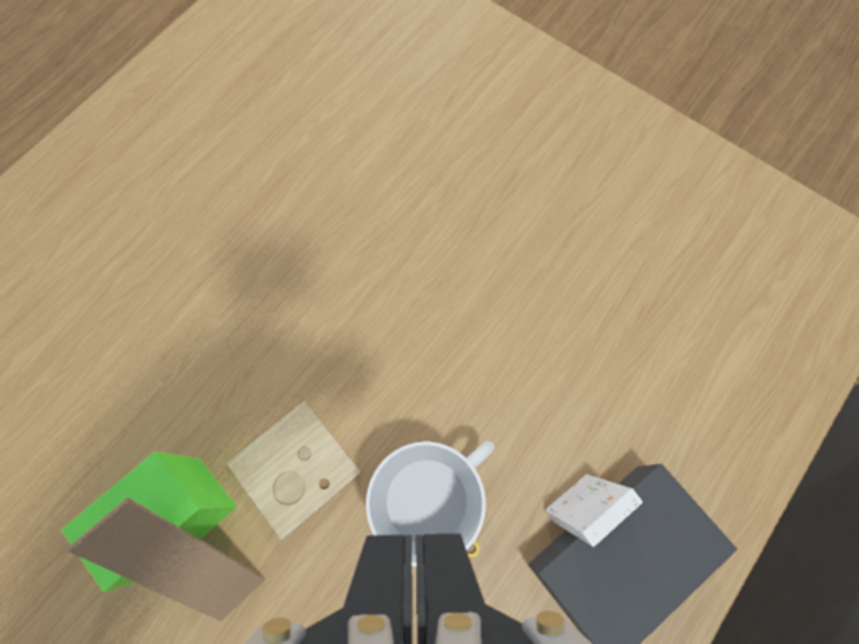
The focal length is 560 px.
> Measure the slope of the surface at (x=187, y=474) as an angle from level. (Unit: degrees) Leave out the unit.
90
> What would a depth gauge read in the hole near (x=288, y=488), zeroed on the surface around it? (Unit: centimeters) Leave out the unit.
0.7
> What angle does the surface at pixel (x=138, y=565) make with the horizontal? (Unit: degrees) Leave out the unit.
55
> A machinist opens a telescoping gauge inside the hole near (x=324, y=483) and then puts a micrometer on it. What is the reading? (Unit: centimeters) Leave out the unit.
1.0
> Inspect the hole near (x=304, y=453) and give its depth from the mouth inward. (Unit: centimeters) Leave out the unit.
0.6
